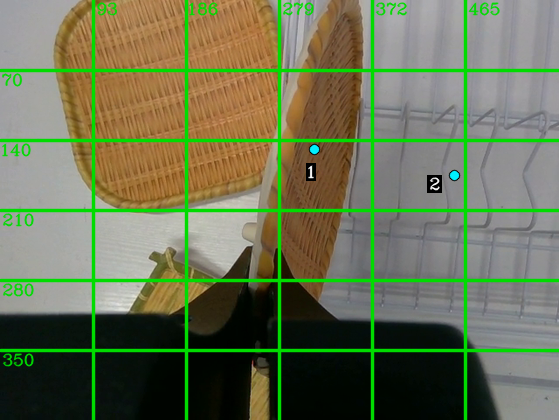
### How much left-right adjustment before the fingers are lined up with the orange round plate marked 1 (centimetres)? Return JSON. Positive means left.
{"left_cm": -2.3}

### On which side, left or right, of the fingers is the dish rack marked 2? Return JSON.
{"answer": "right"}

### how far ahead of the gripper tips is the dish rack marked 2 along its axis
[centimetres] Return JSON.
{"answer_cm": 14.0}

